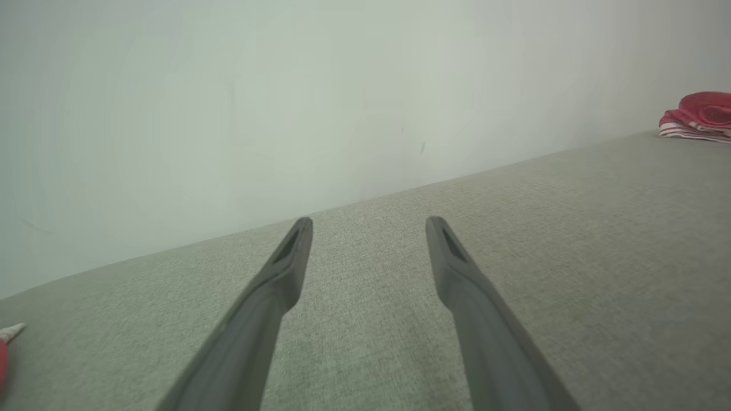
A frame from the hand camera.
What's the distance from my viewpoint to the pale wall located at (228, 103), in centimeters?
36.6 centimeters
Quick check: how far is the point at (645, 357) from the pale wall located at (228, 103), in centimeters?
44.9 centimeters
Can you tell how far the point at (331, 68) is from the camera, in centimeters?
38.2 centimeters
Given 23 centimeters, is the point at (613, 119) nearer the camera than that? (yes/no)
no
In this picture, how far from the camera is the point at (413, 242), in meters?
0.205 meters
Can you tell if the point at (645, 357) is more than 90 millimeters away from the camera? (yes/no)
yes
